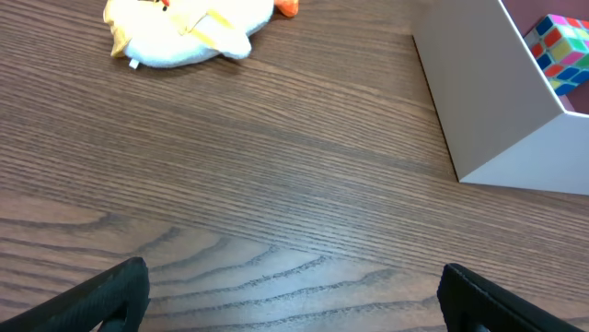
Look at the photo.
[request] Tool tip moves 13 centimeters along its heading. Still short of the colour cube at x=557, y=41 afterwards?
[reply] Yes.
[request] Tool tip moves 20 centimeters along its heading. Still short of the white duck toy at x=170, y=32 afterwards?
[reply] No.
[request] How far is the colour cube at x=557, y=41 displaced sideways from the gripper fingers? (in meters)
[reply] Right: 0.265 meters.
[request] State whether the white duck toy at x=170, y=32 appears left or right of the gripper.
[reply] Left.
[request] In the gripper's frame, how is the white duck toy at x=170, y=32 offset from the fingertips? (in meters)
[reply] Left: 0.090 meters; up: 0.065 meters; forward: 0.163 meters.
